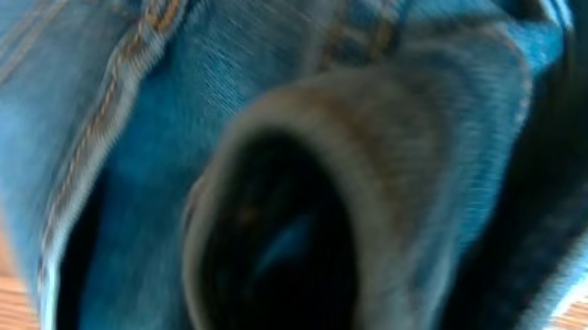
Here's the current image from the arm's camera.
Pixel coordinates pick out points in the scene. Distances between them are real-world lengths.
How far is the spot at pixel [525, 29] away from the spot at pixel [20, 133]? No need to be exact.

Around 21 cm.

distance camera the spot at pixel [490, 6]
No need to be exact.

Around 17 cm.

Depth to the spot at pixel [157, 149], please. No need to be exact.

Around 20 cm.

